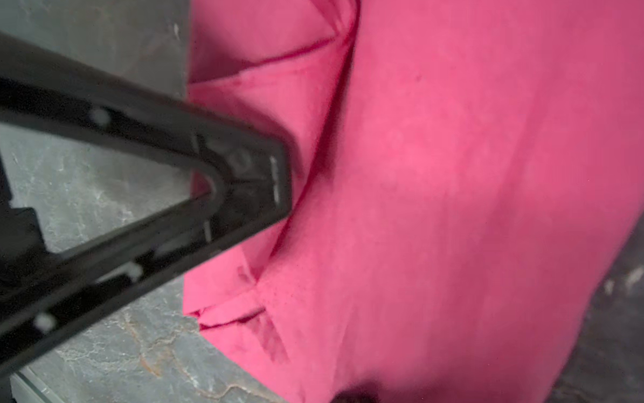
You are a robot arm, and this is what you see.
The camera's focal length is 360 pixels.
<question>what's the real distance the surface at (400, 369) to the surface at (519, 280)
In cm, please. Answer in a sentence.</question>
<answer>Going straight from the surface at (400, 369) to the surface at (519, 280) covers 3.5 cm.</answer>
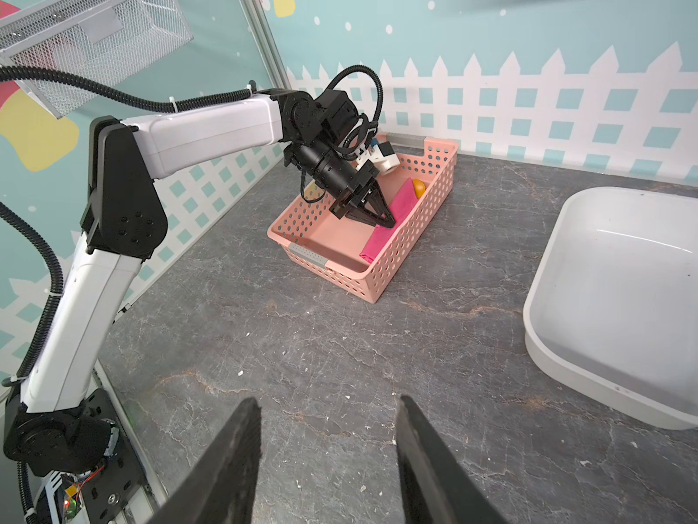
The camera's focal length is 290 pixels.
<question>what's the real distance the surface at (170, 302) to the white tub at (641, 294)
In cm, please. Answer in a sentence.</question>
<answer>Going straight from the surface at (170, 302) to the white tub at (641, 294) covers 73.3 cm.</answer>
